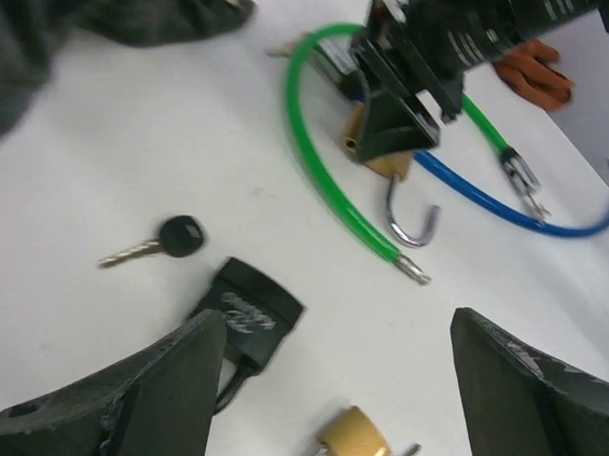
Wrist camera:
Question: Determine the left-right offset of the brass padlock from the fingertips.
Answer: 0.8 centimeters to the right, approximately.

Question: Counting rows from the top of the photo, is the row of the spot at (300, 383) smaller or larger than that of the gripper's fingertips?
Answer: The row number is larger for the spot at (300, 383).

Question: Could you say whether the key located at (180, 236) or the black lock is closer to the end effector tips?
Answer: The nearer one: the black lock.

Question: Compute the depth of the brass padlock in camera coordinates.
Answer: 27.1 centimeters.

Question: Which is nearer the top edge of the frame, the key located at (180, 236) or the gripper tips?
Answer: The key located at (180, 236) is nearer the top of the frame than the gripper tips.

